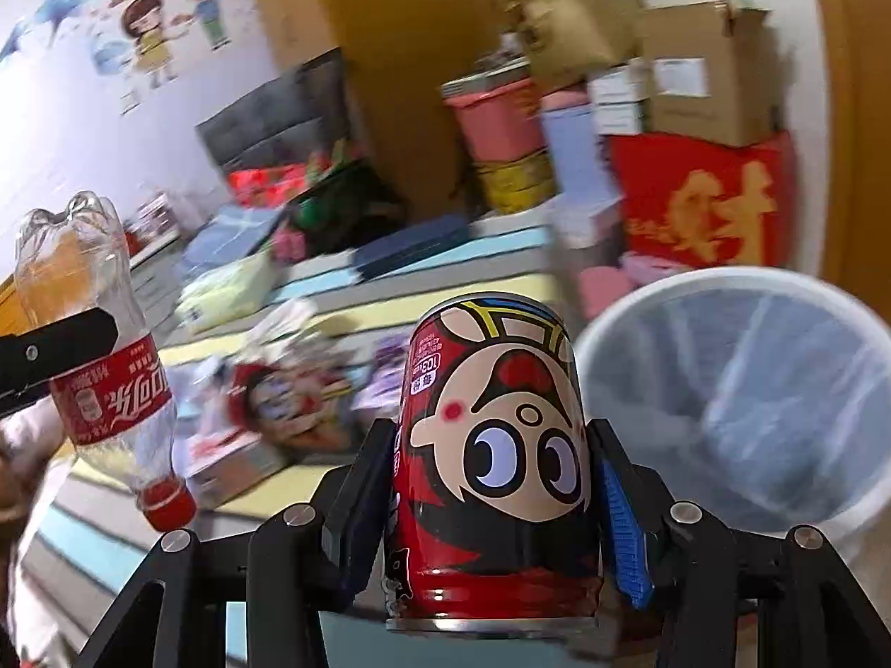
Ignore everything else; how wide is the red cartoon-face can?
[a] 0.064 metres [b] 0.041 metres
b
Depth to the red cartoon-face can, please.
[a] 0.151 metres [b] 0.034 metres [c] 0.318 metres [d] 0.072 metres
d
